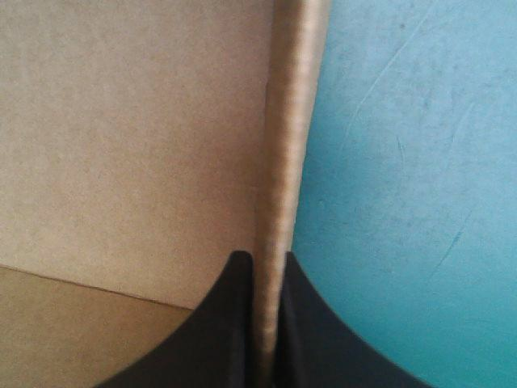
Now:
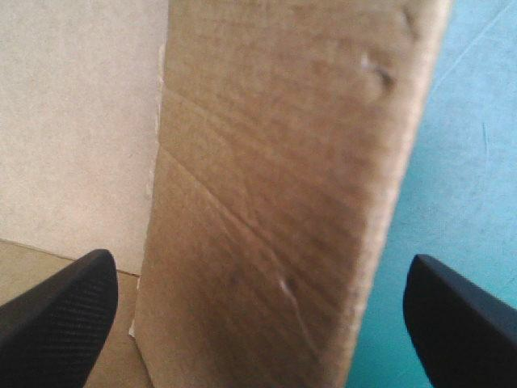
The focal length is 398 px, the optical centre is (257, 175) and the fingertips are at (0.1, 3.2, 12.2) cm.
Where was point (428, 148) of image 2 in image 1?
[357, 159]
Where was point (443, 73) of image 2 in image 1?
[361, 98]
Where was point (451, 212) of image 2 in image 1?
[382, 211]
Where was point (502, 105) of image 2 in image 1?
[410, 121]
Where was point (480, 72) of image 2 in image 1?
[390, 96]
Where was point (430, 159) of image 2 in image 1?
[360, 168]
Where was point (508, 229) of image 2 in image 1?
[429, 222]
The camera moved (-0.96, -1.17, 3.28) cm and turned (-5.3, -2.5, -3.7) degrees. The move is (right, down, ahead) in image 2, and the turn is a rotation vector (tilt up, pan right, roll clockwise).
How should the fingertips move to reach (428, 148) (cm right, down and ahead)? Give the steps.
In image 1: (357, 159)
Lens distortion: small
Corrected for the turn = (357, 159) rotated by (5.3, 2.5, 3.7) degrees = (379, 129)
Disparity in x = 379 - 428 = -49 px
Pixels from centre = 379 - 257 = 122 px
Depth = (focal length · move right - pixels from centre · move ahead) / disparity = (398 · (-0.96) - 122 · 3.28) / (-49) = (-382.08 - 400.16) / (-49) = -782.24 / (-49) = 16.0 cm
Right of the camera = (x - centre x) · depth / focal length = (428 - 257) · 16.0 / 398 = 6.9 cm
Down from the camera = (y - centre y) · depth / focal length = (148 - 175) · 16.0 / 398 = -1.1 cm
Offset = (right, down, depth) - fingertips = (6.9, -1.1, 16.0) - (0.1, 3.2, 12.2) = (6.8, -4.3, 3.8) cm
Between the fingers? no
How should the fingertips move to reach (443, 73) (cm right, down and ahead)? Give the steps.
In image 1: (361, 98)
Lens distortion: small
Corrected for the turn = (361, 98) rotated by (5.3, 2.5, 3.7) degrees = (388, 66)
Disparity in x = 388 - 443 = -55 px
Pixels from centre = 388 - 257 = 131 px
Depth = (focal length · move right - pixels from centre · move ahead) / disparity = (398 · (-0.96) - 131 · 3.28) / (-55) = (-382.08 - 429.68) / (-55) = -811.76 / (-55) = 14.8 cm
Right of the camera = (x - centre x) · depth / focal length = (443 - 257) · 14.8 / 398 = 6.9 cm
Down from the camera = (y - centre y) · depth / focal length = (73 - 175) · 14.8 / 398 = -3.8 cm
Offset = (right, down, depth) - fingertips = (6.9, -3.8, 14.8) - (0.1, 3.2, 12.2) = (6.8, -7.0, 2.6) cm
Between the fingers? no
